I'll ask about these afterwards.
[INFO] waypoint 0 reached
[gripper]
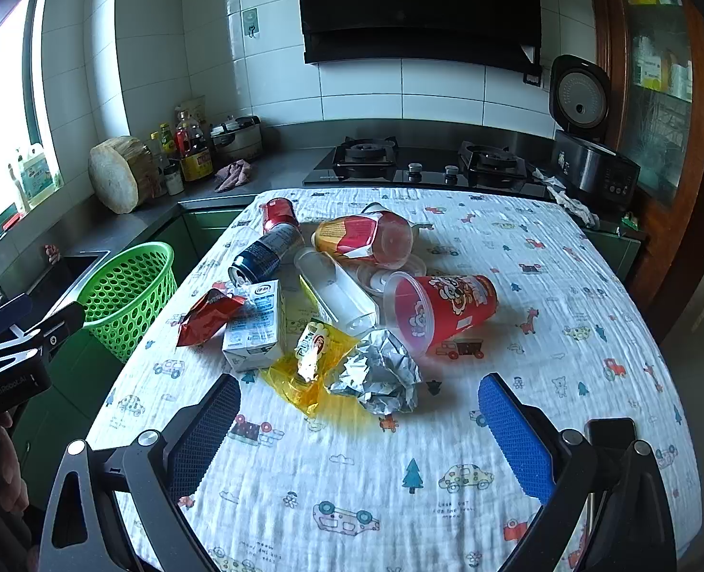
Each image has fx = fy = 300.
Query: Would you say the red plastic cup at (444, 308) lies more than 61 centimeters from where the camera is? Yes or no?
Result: No
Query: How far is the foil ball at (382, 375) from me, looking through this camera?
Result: Roughly 24.6 centimeters.
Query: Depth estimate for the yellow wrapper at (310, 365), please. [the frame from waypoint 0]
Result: It's 25.9 centimeters away.
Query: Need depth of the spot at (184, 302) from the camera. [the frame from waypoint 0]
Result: It's roughly 41.0 centimeters from the lens.
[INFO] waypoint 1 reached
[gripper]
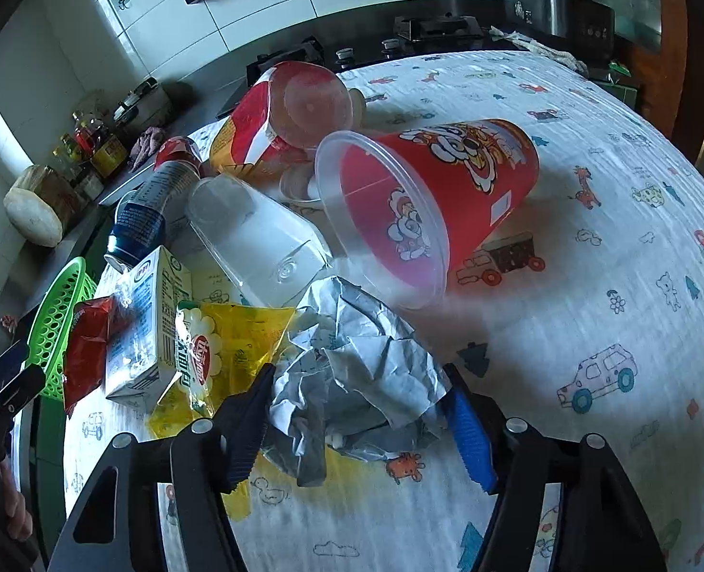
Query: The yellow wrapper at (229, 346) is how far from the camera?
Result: 11.3 centimeters from the camera.
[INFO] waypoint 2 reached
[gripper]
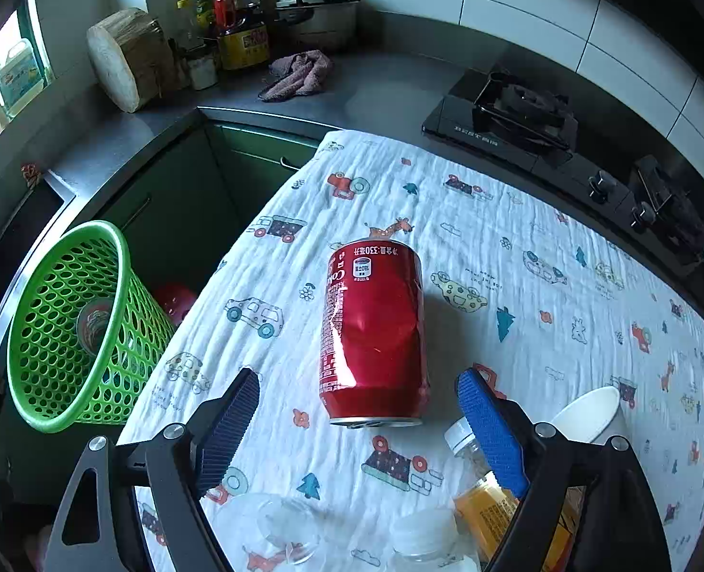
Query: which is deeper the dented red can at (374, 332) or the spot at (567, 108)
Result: Looks like the spot at (567, 108).
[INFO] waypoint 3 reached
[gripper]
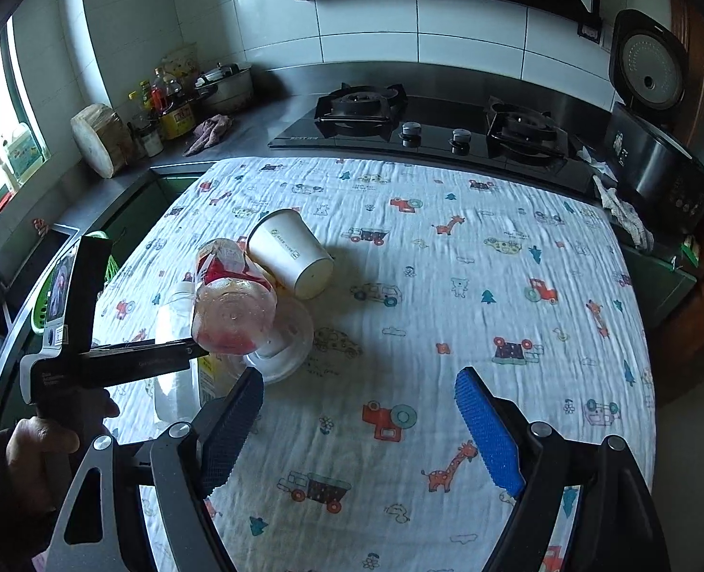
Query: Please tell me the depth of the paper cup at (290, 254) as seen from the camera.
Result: 27.6 centimeters.
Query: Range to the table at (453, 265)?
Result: About 32.0 centimeters from the camera.
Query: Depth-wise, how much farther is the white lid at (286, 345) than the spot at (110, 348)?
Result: Something like 10.9 centimeters.
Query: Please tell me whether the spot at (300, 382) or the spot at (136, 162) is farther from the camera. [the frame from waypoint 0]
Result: The more distant is the spot at (136, 162).
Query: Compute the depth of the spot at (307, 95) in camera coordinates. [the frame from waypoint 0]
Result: 102.7 centimeters.
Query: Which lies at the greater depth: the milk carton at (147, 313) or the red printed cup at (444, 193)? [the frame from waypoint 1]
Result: The milk carton is the more distant one.
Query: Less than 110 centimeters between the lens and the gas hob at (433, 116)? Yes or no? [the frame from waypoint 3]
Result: Yes
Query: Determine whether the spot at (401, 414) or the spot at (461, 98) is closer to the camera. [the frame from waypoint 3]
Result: The spot at (401, 414) is closer to the camera.
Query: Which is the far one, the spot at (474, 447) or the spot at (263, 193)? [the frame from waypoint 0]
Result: The spot at (263, 193), I'd say.
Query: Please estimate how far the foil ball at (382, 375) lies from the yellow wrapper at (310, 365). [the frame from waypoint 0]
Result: Somewhere around 6.5 centimeters.
